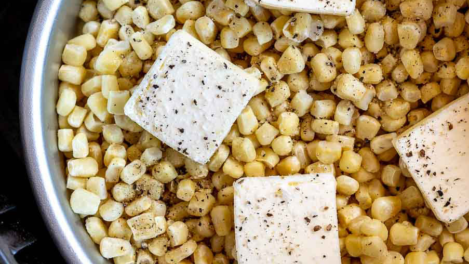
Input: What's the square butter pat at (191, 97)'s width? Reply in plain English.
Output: Somewhere near 3.4 cm.
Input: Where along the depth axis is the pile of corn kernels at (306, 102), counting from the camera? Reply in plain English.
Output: It's 35.3 cm away.
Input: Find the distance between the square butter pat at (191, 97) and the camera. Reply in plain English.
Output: 34.3 cm.
